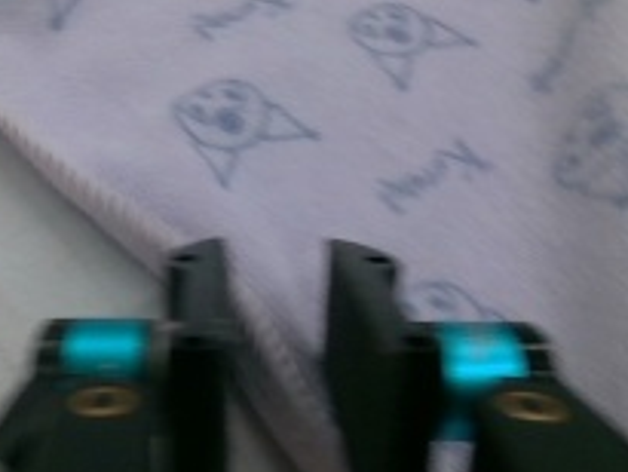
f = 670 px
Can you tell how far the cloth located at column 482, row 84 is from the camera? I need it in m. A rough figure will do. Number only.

0.16

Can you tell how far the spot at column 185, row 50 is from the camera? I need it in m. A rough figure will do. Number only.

0.14

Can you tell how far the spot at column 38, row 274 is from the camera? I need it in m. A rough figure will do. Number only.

0.11

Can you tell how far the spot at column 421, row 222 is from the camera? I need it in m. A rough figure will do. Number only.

0.12

